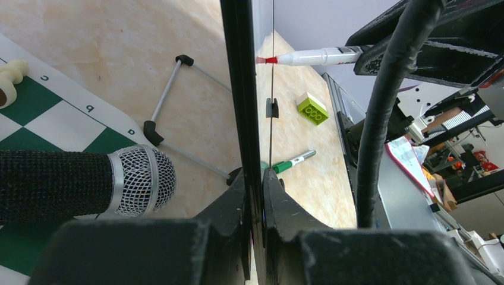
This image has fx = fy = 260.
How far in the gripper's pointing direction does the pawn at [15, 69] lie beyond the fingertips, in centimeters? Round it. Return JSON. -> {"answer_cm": 7}
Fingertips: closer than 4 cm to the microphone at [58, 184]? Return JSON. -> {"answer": false}
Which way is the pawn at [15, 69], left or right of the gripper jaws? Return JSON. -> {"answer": "left"}
